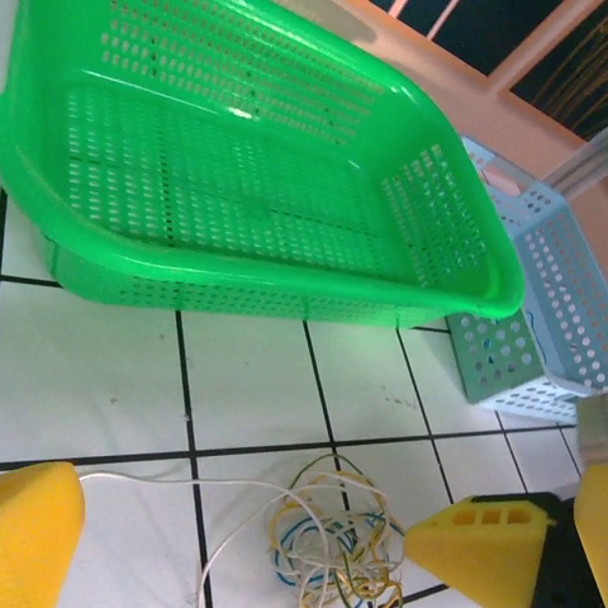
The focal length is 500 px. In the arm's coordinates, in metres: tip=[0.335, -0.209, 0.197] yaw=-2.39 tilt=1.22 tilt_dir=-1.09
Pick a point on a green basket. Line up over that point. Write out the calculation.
Green basket: pixel (205, 155)
Where the gripper would land: (69, 607)
Offset right in the image ≈ 0.006 m
Offset up in the image ≈ 0.312 m
Image right, in the arm's axes = (cos(yaw), sin(yaw)) = (cos(-2.39), sin(-2.39)) = (-0.731, -0.683)
Image up, in the arm's axes = (-sin(yaw), cos(yaw)) = (0.683, -0.731)
Move = offset right × image right + offset up × image up = 0.006 × (-0.731, -0.683) + 0.312 × (0.683, -0.731) = (0.209, -0.232) m
Target = tip + move = (0.335, -0.209) + (0.209, -0.232) = (0.544, -0.441) m
Length of the move = √(0.209² + (-0.232)²) = 0.312 m
Lined up before the move (within 0.02 m)? 0.312 ≥ 0.02, so no
